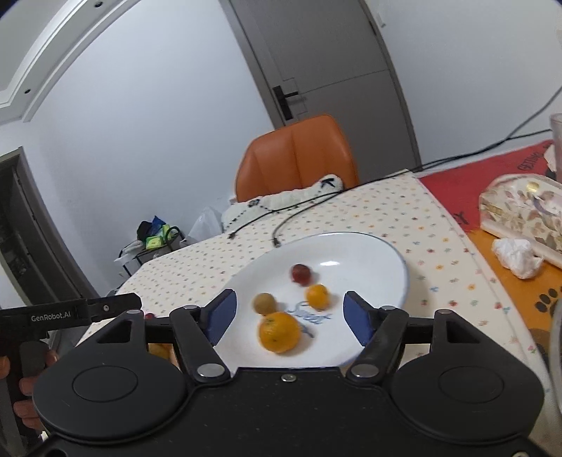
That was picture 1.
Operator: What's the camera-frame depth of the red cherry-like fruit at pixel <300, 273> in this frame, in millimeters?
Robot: 293
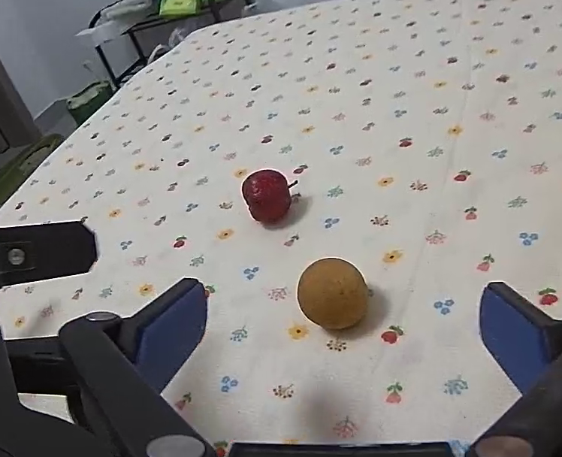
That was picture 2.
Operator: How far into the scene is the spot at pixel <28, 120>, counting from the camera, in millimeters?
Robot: 2567
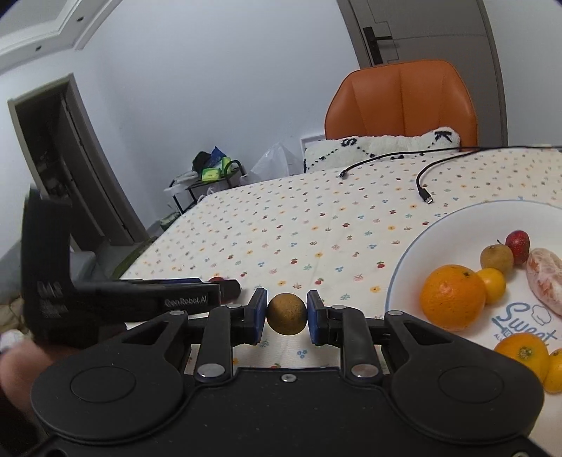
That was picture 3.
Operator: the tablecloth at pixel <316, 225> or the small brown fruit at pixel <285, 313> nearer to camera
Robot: small brown fruit
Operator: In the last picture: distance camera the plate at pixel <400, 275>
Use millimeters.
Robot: 152
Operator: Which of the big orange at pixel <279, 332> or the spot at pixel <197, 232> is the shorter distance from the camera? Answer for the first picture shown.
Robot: big orange at pixel <279, 332>
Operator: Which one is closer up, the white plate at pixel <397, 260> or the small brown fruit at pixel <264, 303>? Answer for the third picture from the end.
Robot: white plate
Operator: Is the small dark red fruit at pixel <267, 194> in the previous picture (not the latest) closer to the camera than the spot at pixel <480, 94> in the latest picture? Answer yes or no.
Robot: Yes
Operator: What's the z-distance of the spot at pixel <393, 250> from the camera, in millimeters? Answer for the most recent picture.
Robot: 226
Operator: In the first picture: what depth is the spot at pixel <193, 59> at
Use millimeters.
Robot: 1396
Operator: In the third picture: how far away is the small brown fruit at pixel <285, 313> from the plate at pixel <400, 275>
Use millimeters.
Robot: 78
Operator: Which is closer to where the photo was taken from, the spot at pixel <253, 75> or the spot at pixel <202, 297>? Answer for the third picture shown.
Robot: spot at pixel <202, 297>
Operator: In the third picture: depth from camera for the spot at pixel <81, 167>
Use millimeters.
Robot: 2144
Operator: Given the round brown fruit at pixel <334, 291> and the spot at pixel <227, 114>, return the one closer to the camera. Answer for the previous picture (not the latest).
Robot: round brown fruit at pixel <334, 291>
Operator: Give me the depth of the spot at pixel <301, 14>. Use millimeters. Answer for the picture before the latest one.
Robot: 477
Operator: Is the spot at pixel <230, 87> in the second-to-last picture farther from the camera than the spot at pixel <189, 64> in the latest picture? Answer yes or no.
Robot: No
